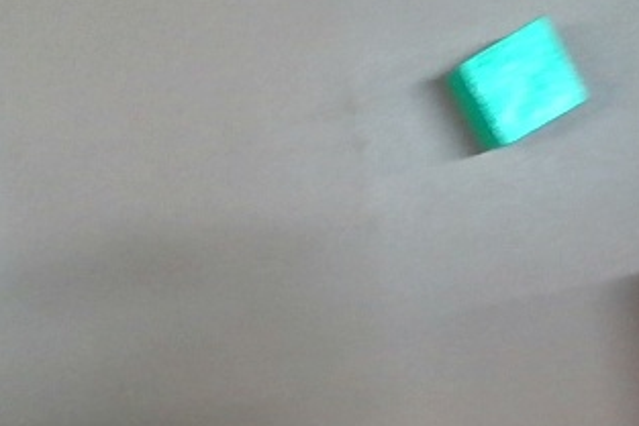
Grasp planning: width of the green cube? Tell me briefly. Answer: Somewhere near 0.06 meters.
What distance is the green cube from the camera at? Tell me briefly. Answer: Estimated at 0.41 meters.
